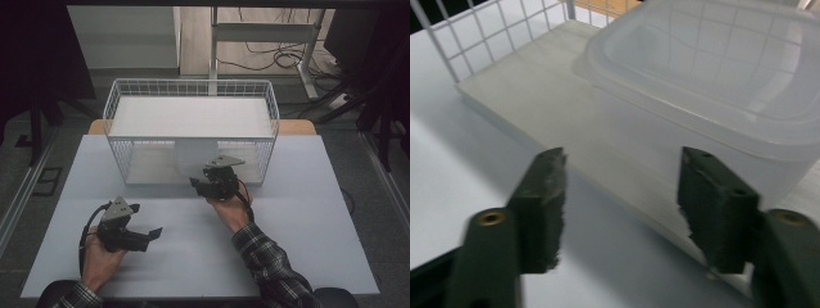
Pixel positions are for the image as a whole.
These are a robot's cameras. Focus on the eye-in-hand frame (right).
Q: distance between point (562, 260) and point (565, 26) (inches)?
Around 9.9 in.
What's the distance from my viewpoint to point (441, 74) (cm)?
I'd estimate 27.7 cm.
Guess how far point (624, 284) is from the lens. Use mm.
Point (624, 284) sits about 146 mm away.
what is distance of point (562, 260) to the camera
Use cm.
That's 15.5 cm.
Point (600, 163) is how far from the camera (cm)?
I'd estimate 17.8 cm.
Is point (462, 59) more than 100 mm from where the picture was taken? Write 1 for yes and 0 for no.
1
